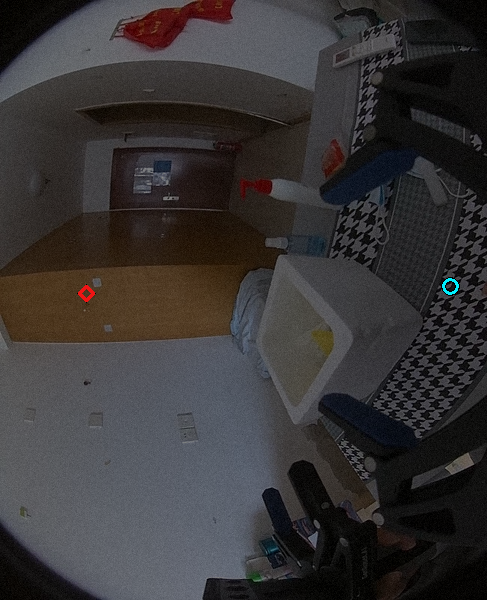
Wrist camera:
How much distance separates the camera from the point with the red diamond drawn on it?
Approximately 122.3 cm
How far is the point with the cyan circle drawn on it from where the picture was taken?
Approximately 21.6 cm
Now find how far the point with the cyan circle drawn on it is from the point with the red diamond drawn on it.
Approximately 169.8 cm
